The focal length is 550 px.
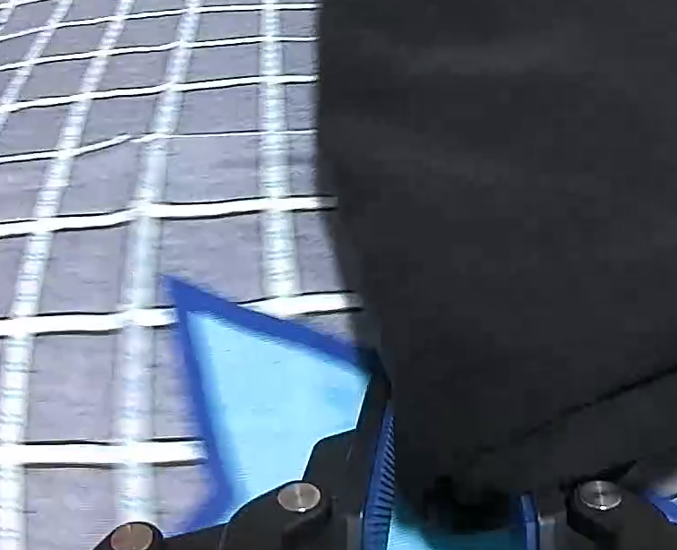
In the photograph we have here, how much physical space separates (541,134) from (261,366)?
10.5cm

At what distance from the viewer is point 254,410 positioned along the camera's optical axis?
135mm

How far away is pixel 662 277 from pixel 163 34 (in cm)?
23.7

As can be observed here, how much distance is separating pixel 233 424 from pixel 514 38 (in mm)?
155

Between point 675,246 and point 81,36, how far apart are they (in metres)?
0.28

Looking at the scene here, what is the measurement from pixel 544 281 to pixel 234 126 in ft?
0.42

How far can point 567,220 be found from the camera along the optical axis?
137 millimetres

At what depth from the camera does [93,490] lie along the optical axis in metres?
0.12

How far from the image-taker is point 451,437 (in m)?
0.11

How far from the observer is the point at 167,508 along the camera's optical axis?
4.66 inches

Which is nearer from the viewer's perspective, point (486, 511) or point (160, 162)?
point (486, 511)

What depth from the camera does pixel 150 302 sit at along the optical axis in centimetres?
15.1

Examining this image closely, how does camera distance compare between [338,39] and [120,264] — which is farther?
[338,39]

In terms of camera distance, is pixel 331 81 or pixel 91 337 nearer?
pixel 91 337

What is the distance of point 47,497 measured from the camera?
0.382ft

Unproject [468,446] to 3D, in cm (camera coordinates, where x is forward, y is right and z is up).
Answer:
(10.5, 2.5, -3.5)

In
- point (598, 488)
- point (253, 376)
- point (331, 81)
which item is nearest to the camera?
point (598, 488)

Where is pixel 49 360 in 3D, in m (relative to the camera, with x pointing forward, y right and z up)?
(0.138, -0.082, -0.024)

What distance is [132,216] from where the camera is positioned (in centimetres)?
16.9

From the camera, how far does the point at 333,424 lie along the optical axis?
0.13m

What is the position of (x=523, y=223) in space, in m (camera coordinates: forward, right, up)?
(0.137, 0.048, 0.013)

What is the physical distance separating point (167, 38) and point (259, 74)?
6.2cm

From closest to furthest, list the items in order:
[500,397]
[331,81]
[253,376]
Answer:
[500,397] → [253,376] → [331,81]
